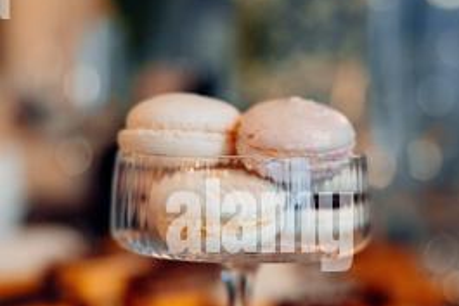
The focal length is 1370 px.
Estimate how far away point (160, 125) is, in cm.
53.1
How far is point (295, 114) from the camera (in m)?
0.525
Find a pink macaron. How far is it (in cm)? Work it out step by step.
Pixel: (295, 137)
Endpoints: (238, 135), (354, 139)
Apparent size = √((354 - 238)² + (139 - 135)²) = 116 px
Real size ≈ 4.4 cm
Depth = focal length · real size / apparent size = 1370 · 4.4 / 116 = 52.0 cm
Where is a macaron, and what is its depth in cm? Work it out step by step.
Pixel: (220, 213)
Endpoints: (156, 213), (281, 213)
Apparent size = 281 - 156 = 125 px
Real size ≈ 4.6 cm
Depth = focal length · real size / apparent size = 1370 · 4.6 / 125 = 50.4 cm
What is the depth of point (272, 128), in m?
0.519
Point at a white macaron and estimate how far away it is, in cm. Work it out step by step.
Pixel: (181, 127)
Endpoints: (120, 132), (236, 125)
Apparent size = √((236 - 120)² + (132 - 125)²) = 116 px
Real size ≈ 4.5 cm
Depth = focal length · real size / apparent size = 1370 · 4.5 / 116 = 53.1 cm
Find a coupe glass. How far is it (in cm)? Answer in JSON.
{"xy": [236, 242], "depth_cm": 50.9}
